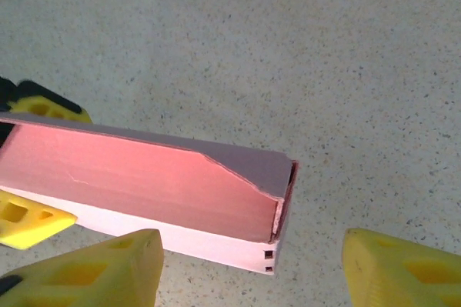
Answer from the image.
L/R of the paper box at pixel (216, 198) w.r.t. gripper	Left
the paper box distance from viewpoint	0.135 metres
